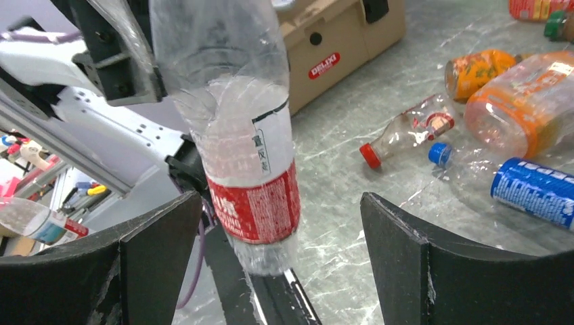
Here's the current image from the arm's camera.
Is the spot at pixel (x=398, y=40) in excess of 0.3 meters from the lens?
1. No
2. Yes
2
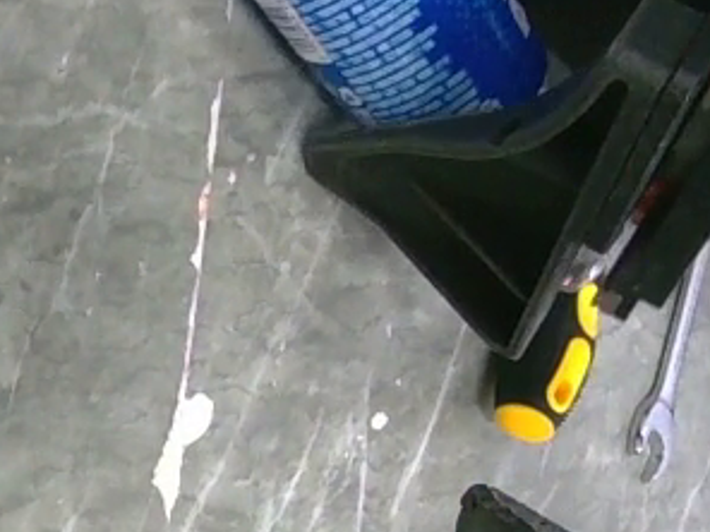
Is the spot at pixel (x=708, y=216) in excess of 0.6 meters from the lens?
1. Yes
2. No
2
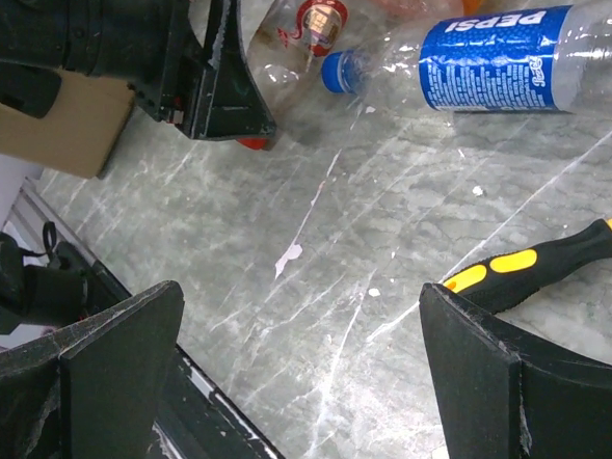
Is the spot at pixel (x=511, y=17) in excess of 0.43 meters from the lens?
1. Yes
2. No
2
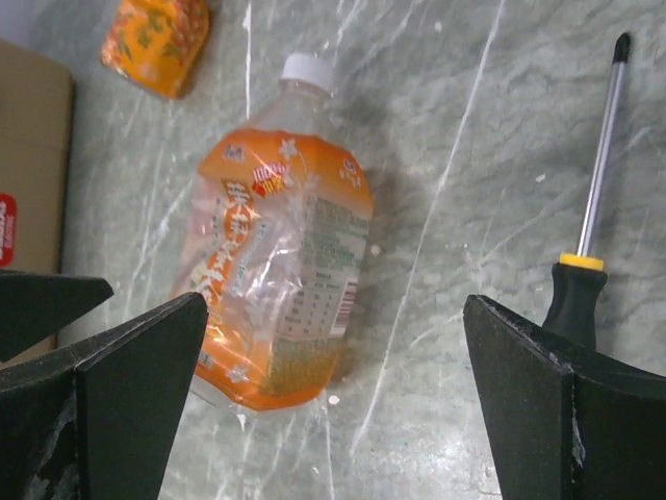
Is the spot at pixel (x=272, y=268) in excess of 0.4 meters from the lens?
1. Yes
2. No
2
